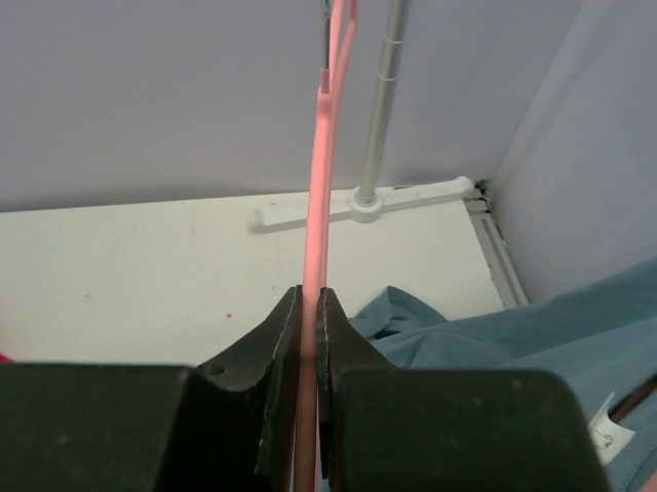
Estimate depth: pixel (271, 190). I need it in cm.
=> That's 68.8 cm.
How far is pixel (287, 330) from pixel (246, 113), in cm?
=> Somewhere around 51.7 cm.
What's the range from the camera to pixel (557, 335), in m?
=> 0.395 m or so.
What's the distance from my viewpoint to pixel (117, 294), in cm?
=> The depth is 57.4 cm.
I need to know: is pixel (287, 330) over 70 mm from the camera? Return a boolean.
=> True
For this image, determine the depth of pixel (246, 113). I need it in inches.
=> 22.0 in.
